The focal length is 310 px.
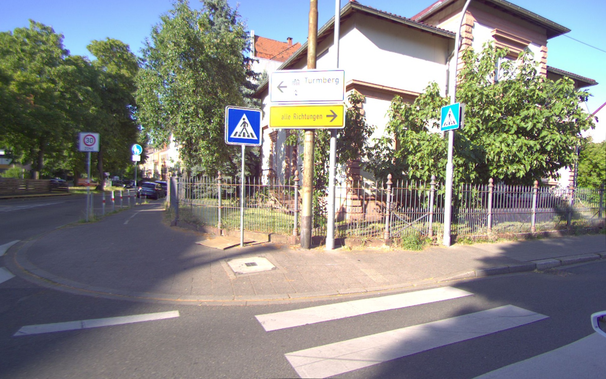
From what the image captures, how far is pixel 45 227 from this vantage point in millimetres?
9698

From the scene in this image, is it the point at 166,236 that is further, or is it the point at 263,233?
the point at 166,236

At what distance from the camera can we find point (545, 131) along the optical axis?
32.2 feet

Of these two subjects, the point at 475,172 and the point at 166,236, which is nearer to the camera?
the point at 166,236

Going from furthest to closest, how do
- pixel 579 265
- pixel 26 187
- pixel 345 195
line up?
pixel 26 187 > pixel 345 195 > pixel 579 265

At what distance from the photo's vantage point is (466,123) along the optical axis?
9988mm

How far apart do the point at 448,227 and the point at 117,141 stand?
45.6m

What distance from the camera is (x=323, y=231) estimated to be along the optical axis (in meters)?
8.13

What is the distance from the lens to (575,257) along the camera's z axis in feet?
24.9

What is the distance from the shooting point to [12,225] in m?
9.47

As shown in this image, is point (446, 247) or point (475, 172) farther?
point (475, 172)

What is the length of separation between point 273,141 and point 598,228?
51.3 ft

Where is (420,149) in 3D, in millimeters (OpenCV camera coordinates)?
(3283, -1142, 8824)

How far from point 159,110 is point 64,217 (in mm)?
5426

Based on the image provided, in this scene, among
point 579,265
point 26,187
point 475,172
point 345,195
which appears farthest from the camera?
point 26,187

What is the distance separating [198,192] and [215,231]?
13.5m

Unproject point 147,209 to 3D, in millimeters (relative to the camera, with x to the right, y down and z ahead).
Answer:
(-7341, 802, 14494)

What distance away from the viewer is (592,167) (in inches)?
747

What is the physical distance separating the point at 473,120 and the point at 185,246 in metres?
9.94

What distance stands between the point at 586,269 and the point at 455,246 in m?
2.52

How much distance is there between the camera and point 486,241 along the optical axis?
8.47 metres

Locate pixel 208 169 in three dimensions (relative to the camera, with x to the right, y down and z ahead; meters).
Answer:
(-4.34, -0.98, 13.92)

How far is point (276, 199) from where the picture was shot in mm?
14057
